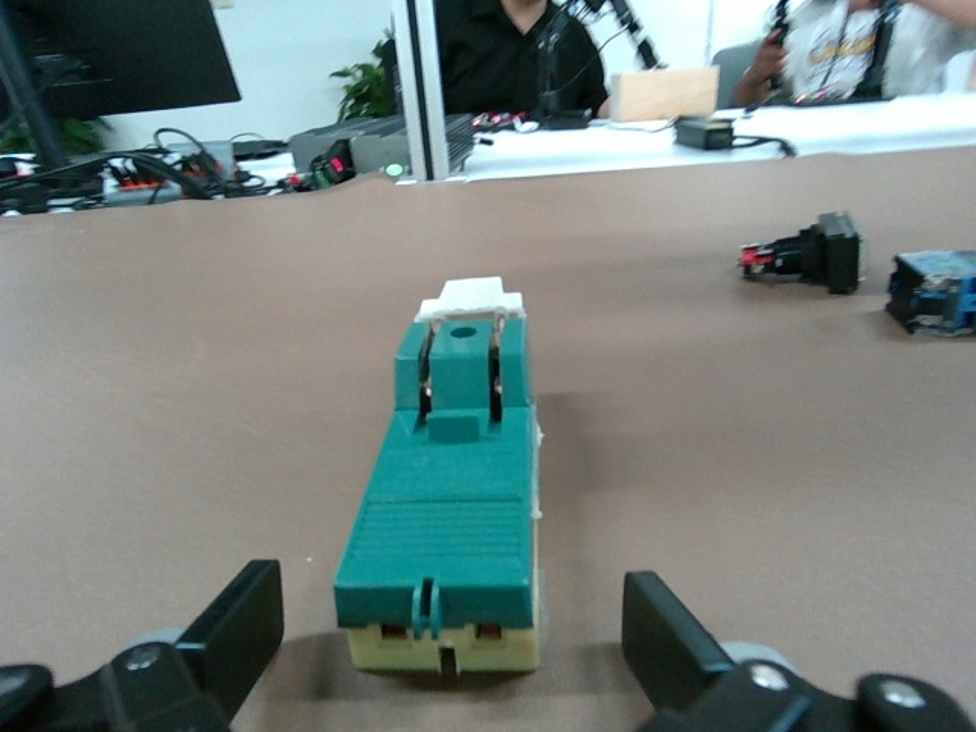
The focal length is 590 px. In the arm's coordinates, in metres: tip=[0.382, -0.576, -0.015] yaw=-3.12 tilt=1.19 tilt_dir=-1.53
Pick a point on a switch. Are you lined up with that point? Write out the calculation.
Switch: at (446, 520)
Where the gripper would land if lowered vertically: (455, 596)
Error right in the picture: about 0.002 m
Error up in the picture: about -0.010 m, after correcting for the viewing angle (in raw pixels, the point is above the landing spot)
Picture right, in the arm's axes = (cos(yaw), sin(yaw)) = (cos(-3.12), sin(-3.12)) = (-1.000, -0.022)
Picture up, in the arm's axes = (-sin(yaw), cos(yaw)) = (0.022, -1.000)
Move = error right * picture right + error up * picture up = 0.002 * (-1.000, -0.022) + (-0.010) * (0.022, -1.000) = (-0.002, 0.010) m
New position = tip + move = (0.382, -0.576) + (-0.002, 0.010) = (0.380, -0.566) m
Length of the move = sqrt((-0.002)^2 + 0.010^2) = 0.010 m
Lined up (within 0.02 m)? 0.010 < 0.02, so yes
